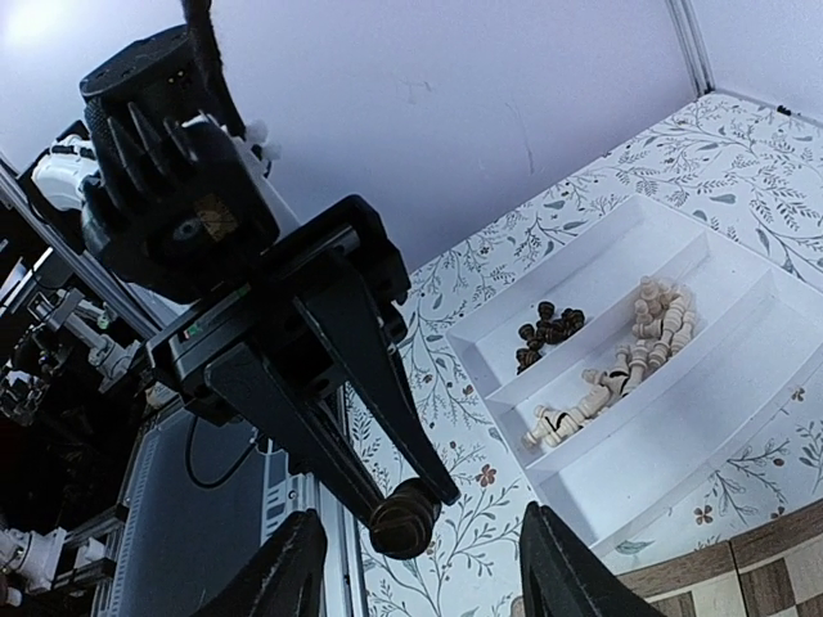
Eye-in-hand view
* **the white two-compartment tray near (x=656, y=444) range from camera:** 27.8 centimeters
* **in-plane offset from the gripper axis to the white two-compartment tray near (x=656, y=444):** right: 17.8 centimeters / down: 12.3 centimeters
